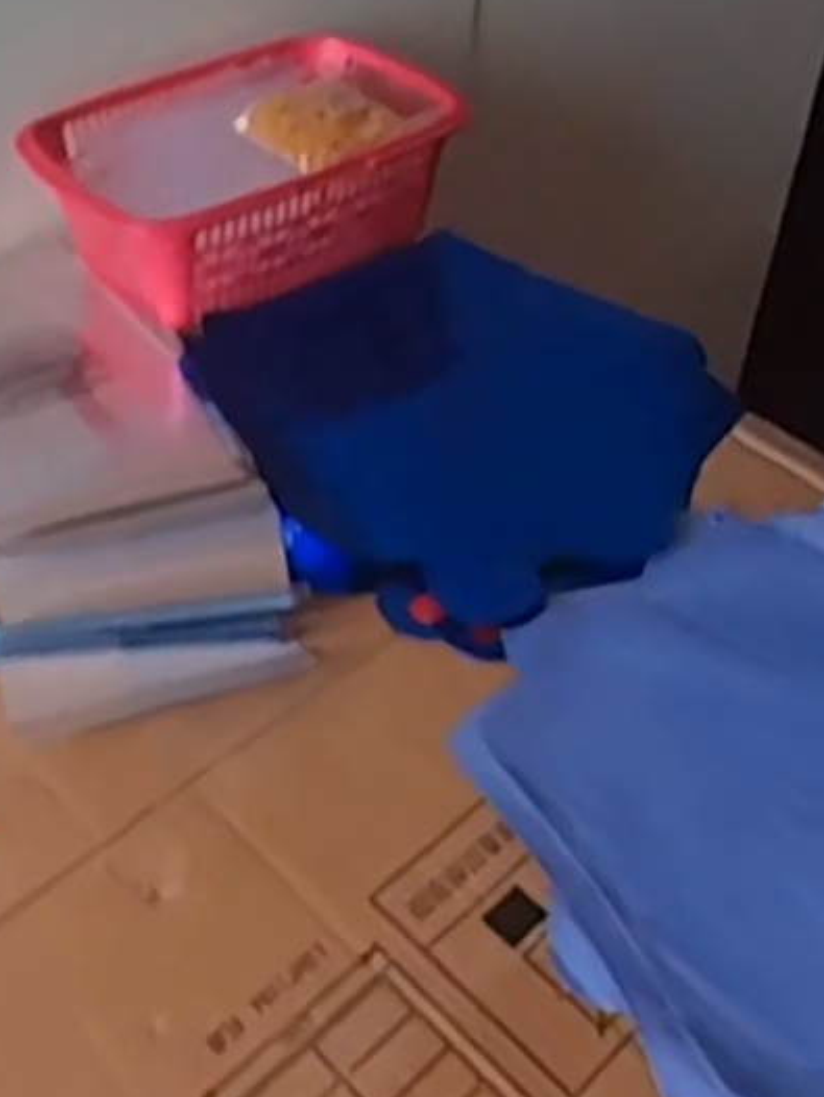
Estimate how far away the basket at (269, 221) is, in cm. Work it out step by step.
Edge pixels: (77, 250), (463, 100)
Actual size ≈ 22.1 cm
Size in pixels = sqrt((463 - 77)^2 + (250 - 100)^2) = 414 px
Focal length ≈ 1360 px
Depth = focal length * actual size / size in pixels = 1360 * 22.1 / 414 = 72.6 cm
